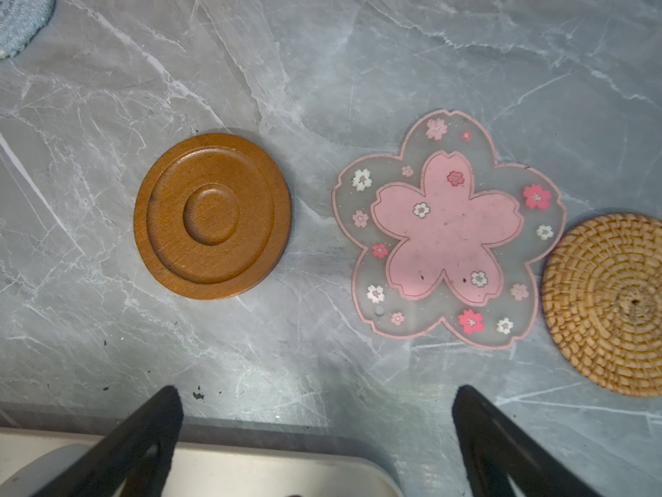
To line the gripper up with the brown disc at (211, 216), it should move 7 cm left and 1 cm up.
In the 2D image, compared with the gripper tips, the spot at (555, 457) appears lower.
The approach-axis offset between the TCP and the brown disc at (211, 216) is 12 cm.
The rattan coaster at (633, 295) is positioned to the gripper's right.
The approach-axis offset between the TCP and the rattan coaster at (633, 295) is 8 cm.
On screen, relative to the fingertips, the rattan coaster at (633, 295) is higher.
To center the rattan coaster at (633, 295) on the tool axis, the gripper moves 20 cm right and 2 cm down.
